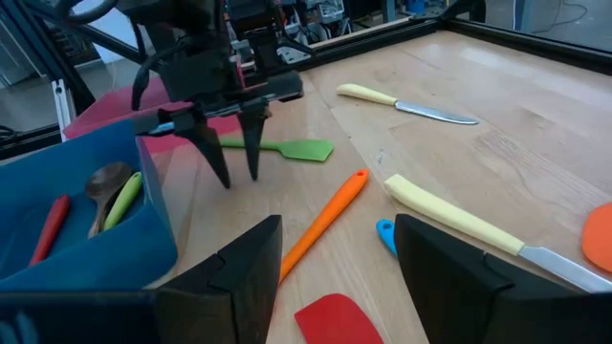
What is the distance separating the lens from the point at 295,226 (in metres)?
0.270

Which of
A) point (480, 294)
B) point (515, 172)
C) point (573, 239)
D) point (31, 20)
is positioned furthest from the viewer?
point (31, 20)

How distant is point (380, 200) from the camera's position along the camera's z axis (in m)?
0.273

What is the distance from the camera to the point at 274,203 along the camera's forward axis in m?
0.303

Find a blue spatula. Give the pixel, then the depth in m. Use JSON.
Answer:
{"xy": [384, 234], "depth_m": 0.233}

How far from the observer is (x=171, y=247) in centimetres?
25.9

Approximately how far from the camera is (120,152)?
40.1 centimetres

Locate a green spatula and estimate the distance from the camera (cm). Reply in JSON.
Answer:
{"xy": [286, 149], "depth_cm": 37.6}

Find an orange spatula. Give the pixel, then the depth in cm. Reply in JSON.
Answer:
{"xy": [325, 215], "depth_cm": 26.3}

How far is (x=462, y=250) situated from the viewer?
0.247ft

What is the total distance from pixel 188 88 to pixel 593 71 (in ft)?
1.497

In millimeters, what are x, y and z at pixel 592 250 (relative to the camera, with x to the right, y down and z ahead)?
(176, 47, 190)

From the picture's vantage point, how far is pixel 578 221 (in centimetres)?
21.1

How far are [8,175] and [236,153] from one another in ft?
0.857

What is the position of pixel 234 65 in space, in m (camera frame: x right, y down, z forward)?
(-0.070, -0.105, 0.300)

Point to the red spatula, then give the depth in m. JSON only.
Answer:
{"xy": [334, 320], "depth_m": 0.192}

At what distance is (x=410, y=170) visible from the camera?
29.7 centimetres

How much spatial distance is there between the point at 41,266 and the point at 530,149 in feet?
1.303

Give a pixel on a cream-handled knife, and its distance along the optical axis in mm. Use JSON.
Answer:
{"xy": [450, 222], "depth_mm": 229}

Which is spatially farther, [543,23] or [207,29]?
[543,23]

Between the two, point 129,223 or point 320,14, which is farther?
point 320,14

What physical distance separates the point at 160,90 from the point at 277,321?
1.713 feet
